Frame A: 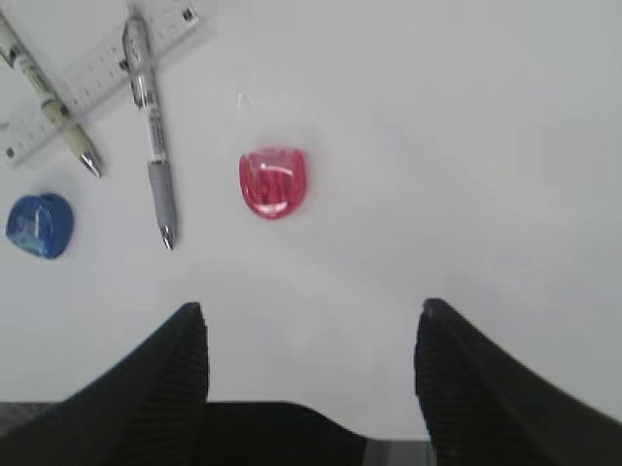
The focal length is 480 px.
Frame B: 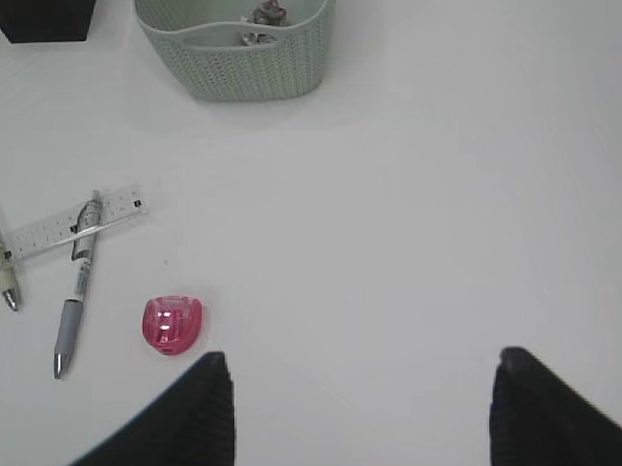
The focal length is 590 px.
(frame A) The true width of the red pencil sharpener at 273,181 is 4 cm.
